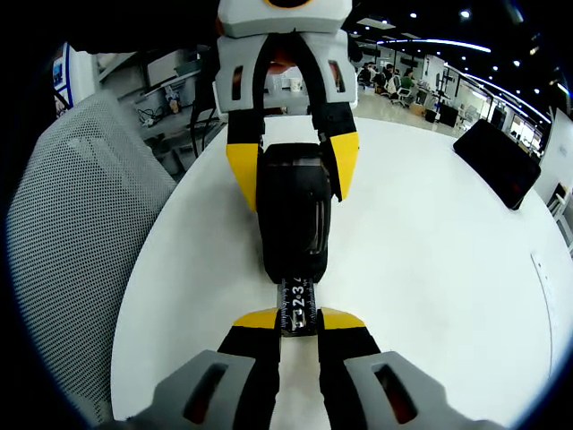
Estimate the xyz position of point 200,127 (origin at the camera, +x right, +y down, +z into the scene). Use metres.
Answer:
(-0.655, -0.644, 1.115)

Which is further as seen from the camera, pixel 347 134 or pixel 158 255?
pixel 158 255

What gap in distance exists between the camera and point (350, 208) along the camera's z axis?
0.645 ft

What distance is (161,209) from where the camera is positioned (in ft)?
0.72

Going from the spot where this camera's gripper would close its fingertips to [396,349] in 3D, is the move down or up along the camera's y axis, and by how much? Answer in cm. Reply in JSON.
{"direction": "down", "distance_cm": 3.3}

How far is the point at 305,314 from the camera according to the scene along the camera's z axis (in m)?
0.11

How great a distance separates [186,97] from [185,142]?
0.35 meters

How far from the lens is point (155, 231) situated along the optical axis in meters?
0.18

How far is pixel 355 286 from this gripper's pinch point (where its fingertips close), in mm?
47

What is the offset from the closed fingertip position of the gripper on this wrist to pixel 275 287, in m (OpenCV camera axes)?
(-0.018, -0.009, 0.015)

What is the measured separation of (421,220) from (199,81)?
1.30 meters

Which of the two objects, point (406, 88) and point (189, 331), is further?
point (406, 88)

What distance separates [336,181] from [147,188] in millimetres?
236

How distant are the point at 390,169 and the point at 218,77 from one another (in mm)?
251

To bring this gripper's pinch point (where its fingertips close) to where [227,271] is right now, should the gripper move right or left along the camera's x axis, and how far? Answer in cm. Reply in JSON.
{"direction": "left", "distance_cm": 6.0}

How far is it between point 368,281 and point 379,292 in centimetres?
1.3

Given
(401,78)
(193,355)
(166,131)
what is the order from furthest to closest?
(401,78), (166,131), (193,355)

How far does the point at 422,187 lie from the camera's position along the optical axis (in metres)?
0.22

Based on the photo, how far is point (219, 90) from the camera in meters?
0.10

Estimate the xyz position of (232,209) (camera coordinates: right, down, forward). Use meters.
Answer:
(-0.067, -0.011, 0.200)

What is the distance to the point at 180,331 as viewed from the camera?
110 mm

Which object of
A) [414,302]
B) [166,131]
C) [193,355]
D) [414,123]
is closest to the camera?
[193,355]

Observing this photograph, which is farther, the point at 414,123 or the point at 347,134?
the point at 414,123

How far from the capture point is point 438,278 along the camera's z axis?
0.13 m

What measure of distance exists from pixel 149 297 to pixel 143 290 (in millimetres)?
12

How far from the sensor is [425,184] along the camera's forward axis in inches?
8.94

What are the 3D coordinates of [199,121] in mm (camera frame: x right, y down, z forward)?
(-500, -515, 818)
